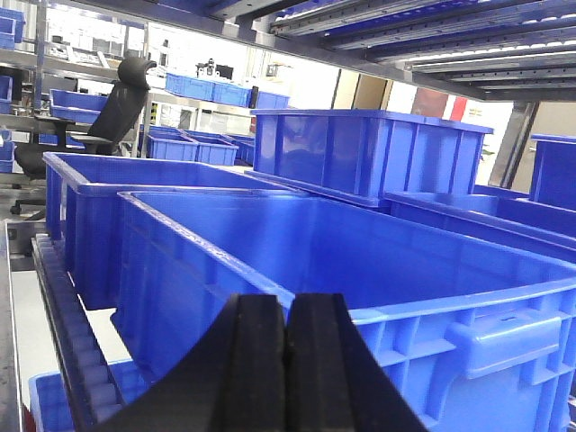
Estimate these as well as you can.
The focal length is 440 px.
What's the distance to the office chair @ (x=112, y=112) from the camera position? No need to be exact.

2.62 m.

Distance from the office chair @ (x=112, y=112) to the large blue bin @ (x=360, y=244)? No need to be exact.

2.34 m.

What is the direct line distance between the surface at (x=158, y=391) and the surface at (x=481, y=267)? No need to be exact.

0.47 m.

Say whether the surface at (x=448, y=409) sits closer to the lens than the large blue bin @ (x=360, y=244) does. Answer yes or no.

Yes.

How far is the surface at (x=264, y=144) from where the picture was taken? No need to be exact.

1.15 m.

